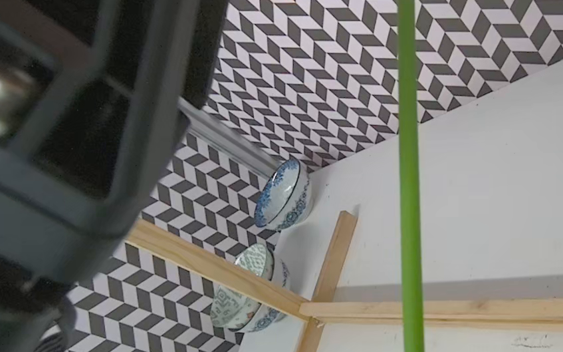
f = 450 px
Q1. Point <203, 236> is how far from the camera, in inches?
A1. 29.2

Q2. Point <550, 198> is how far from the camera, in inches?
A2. 13.5

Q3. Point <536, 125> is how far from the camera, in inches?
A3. 15.5

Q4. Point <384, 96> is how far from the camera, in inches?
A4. 23.0

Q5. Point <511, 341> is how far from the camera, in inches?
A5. 12.3

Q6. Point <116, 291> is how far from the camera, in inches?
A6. 26.2

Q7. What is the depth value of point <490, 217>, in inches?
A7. 15.2

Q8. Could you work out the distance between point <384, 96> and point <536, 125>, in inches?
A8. 8.8

